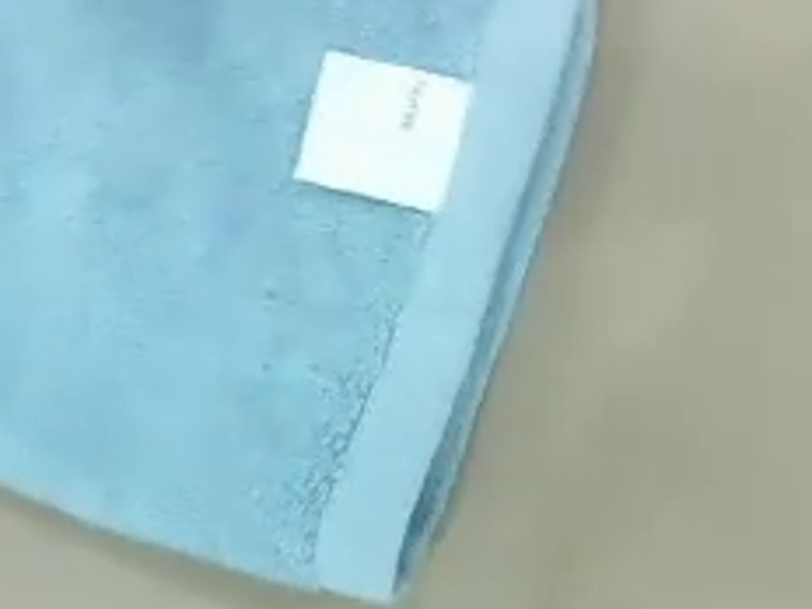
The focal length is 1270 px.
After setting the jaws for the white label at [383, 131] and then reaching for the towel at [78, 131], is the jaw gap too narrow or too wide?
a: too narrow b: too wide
a: too narrow
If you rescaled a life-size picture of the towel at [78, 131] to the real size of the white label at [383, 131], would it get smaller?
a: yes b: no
a: yes
